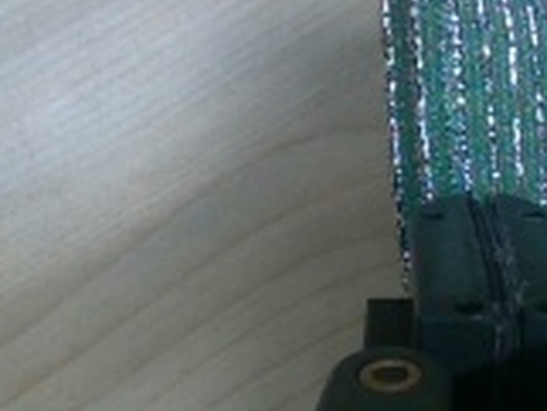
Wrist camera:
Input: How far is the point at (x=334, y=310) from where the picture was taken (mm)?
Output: About 170 mm
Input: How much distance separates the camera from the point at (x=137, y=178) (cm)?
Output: About 17.6 cm
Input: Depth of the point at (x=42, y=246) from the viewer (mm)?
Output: About 177 mm
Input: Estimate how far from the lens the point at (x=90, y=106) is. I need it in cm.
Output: About 17.8 cm
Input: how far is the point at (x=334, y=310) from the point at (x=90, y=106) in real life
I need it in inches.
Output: About 2.8 in
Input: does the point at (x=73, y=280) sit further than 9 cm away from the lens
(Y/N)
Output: Y
